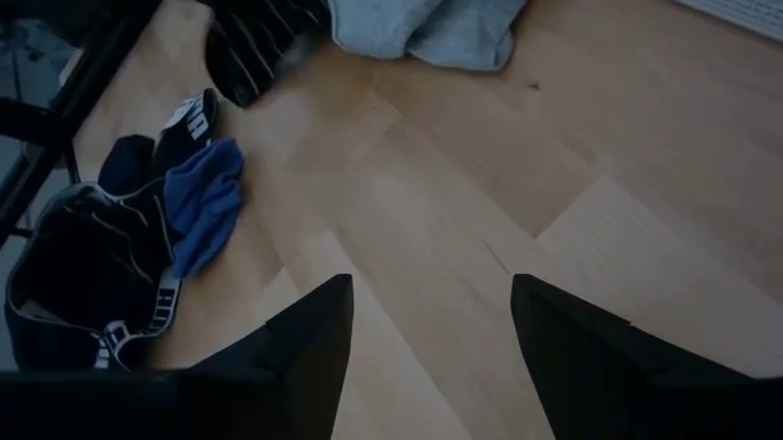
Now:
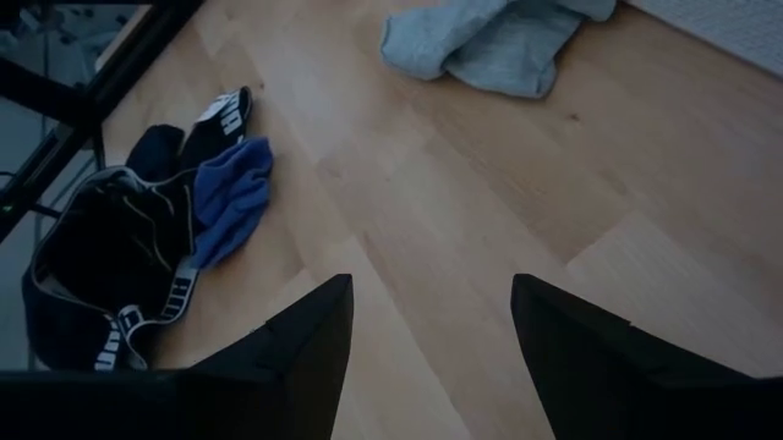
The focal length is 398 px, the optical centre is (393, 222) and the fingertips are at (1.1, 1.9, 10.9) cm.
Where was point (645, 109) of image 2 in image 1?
[603, 71]
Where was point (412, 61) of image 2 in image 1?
[372, 45]
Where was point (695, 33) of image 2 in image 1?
out of view
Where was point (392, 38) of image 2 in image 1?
[347, 23]
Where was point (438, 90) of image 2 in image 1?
[399, 73]
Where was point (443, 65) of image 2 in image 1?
[404, 46]
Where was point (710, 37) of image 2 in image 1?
out of view
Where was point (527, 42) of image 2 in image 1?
[481, 13]
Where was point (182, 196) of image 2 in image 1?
[153, 206]
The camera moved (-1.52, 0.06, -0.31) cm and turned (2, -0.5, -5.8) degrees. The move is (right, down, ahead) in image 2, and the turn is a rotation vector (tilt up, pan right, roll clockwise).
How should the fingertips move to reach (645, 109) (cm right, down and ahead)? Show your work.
Same point in image 1: (603, 71)
Lens distortion: small
Without the rotation = (603, 71) rotated by (-2, 0.5, 5.8) degrees = (618, 108)
Disparity in x = 618 - 645 = -27 px
Pixels from centre = 618 - 393 = 225 px
Depth = (focal length × move right - pixels from centre × move ahead) / disparity = (398 × (-1.52) - 225 × (-0.31)) / (-27) = (-604.96 - (-69.75)) / (-27) = -535.21 / (-27) = 19.8 cm
Right of the camera ≈ 12.7 cm
Down from the camera ≈ -5.7 cm
From the fingertips = (right, down, depth) - fingertips = (12.7, -5.7, 19.8) - (1.1, 1.9, 10.9) = (11.6, -7.6, 8.9) cm
Would the fingertips close on that exact spot? no
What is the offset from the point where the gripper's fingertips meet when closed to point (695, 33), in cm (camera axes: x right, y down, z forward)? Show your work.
Same point in image 1: out of view, so can't triangulate
Depth ≈ 19.8 cm
Right of the camera ≈ 15.2 cm
Down from the camera ≈ -9.5 cm
From the fingertips = (right, down, depth) - fingertips = (15.2, -9.5, 19.8) - (1.1, 1.9, 10.9) = (14.1, -11.4, 8.9) cm
Would the fingertips close on that exact spot? no
